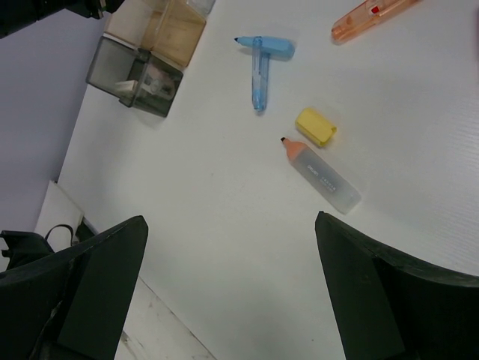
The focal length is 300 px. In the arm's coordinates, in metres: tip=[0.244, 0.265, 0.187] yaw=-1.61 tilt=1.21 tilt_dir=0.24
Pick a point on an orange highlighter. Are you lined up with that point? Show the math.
Orange highlighter: pixel (334, 189)
Going straight down, the gripper lands at: (341, 235)
Error right in the picture ~ 0.001 m
Error up in the picture ~ 0.041 m
Picture right, in the arm's axes = (cos(yaw), sin(yaw)) = (cos(-1.61), sin(-1.61)) = (-0.039, -0.999)
Picture up, in the arm's axes = (-sin(yaw), cos(yaw)) = (0.999, -0.039)
Move = error right * picture right + error up * picture up = 0.001 * (-0.039, -0.999) + 0.041 * (0.999, -0.039) = (0.041, -0.003) m
Goal = tip + move = (0.244, 0.265) + (0.041, -0.003) = (0.285, 0.262) m
Length of the move = sqrt(0.041**2 + (-0.003)**2) = 0.041 m
Lined up (within 0.02 m)? 0.041 >= 0.02, so no
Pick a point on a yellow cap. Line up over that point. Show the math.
Yellow cap: pixel (313, 125)
Going straight down, the gripper lands at: (341, 235)
Error right in the picture ~ -0.010 m
Error up in the picture ~ 0.105 m
Picture right, in the arm's axes = (cos(yaw), sin(yaw)) = (cos(-1.61), sin(-1.61)) = (-0.039, -0.999)
Picture up, in the arm's axes = (-sin(yaw), cos(yaw)) = (0.999, -0.039)
Move = error right * picture right + error up * picture up = -0.010 * (-0.039, -0.999) + 0.105 * (0.999, -0.039) = (0.105, 0.006) m
Goal = tip + move = (0.244, 0.265) + (0.105, 0.006) = (0.349, 0.271) m
Length of the move = sqrt(0.105**2 + 0.006**2) = 0.105 m
Lined up already (within 0.02 m)? 0.105 >= 0.02, so no
